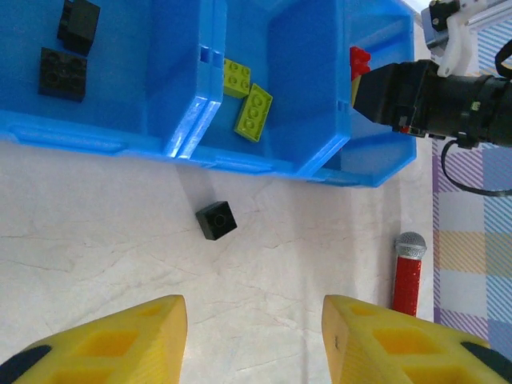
[request] Is the black cube at <216, 219> narrow enough to go between the gripper's fingers at their full opening of 0.026 metres?
[reply] nope
[request] Considering only the image's vertical axis, to reach the lime-green lego at <253, 115>, which way does the black cube at <216, 219> need to move?
[reply] up
